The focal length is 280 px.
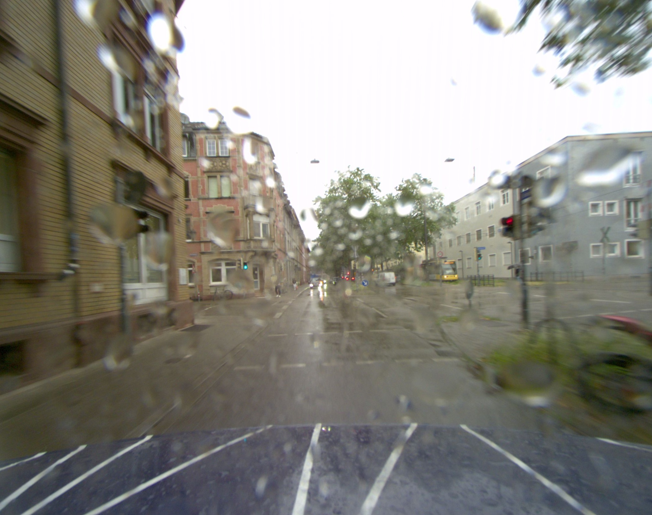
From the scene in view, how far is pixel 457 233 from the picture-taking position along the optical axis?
48.4 m

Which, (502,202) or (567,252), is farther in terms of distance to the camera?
(502,202)

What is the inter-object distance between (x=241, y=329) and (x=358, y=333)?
154 inches

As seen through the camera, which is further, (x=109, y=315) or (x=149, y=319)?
(x=149, y=319)

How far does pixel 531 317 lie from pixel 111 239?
9.87 meters

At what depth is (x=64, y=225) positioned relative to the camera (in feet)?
15.5

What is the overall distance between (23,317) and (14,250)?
0.98m

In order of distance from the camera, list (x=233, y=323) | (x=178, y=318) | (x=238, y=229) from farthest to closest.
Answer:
(x=238, y=229) → (x=233, y=323) → (x=178, y=318)

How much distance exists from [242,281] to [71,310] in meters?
17.8

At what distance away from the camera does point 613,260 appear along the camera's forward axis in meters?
26.7

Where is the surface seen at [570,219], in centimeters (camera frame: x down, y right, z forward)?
(-341, 2239, 2698)

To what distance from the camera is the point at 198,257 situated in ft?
72.7

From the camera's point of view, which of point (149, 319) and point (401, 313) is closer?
point (149, 319)

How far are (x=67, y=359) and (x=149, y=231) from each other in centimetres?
438

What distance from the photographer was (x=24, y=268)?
4042 mm

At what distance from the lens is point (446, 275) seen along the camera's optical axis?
3614 centimetres

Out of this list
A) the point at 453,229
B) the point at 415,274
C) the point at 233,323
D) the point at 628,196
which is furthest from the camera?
the point at 453,229

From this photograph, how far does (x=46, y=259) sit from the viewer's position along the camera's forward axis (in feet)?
14.5

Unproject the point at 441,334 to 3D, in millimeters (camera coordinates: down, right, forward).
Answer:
(7817, 11554, 28139)

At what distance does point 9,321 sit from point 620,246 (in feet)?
127

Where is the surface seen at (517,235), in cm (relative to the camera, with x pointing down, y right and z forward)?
(-51, 468, 713)

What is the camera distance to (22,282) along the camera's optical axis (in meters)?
4.00

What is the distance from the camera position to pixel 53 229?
459 centimetres
